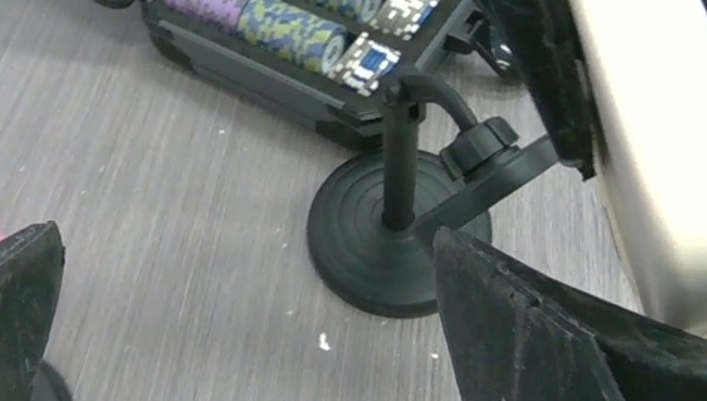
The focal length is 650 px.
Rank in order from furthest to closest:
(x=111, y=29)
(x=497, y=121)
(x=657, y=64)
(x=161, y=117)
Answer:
(x=111, y=29), (x=161, y=117), (x=497, y=121), (x=657, y=64)

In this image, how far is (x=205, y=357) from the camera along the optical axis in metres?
0.38

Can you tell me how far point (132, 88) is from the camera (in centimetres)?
48.5

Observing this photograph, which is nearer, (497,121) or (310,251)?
(497,121)

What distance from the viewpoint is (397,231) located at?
0.40m

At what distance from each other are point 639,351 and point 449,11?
1.262ft

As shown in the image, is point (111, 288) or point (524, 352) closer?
point (524, 352)

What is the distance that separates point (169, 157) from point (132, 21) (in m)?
0.15

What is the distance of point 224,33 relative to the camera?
441 mm

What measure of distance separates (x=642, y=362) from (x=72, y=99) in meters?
0.49

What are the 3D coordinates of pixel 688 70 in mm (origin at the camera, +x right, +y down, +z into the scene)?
(35, -14, 74)

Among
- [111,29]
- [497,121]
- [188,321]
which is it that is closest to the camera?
[497,121]

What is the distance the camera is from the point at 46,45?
512 mm

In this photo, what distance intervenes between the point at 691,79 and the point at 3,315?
0.360 feet

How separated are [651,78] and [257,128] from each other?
40.3cm

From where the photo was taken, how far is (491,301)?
11.9 cm

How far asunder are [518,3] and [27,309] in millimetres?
105

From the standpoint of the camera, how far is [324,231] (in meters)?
0.41

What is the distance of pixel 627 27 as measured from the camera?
0.08 meters

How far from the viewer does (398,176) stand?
14.22 inches

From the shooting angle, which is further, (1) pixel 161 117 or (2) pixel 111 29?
(2) pixel 111 29

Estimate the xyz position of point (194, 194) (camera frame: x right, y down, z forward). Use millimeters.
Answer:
(-111, -4, 438)

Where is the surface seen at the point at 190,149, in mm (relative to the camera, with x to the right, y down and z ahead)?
(-119, -37, 455)
